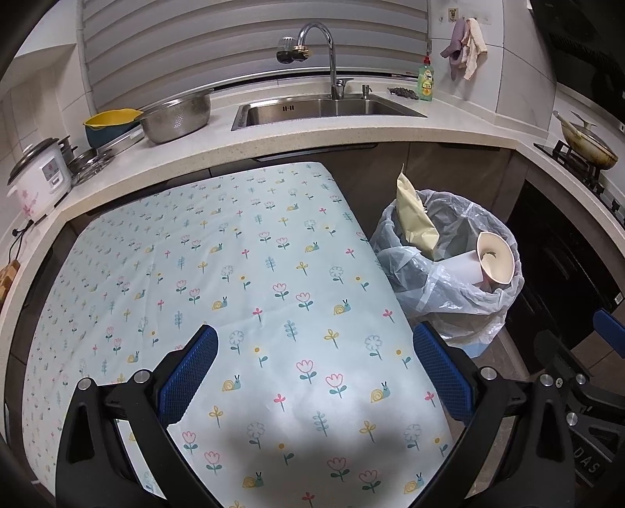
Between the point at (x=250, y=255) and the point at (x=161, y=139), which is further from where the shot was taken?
The farther one is the point at (x=161, y=139).
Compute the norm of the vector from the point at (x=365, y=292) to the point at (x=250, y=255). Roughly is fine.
Around 155 millimetres.
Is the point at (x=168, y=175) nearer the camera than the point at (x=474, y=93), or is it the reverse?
Going with the point at (x=168, y=175).
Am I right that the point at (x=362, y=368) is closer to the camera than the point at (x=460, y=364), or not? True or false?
False
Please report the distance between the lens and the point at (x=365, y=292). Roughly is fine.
About 260 millimetres.
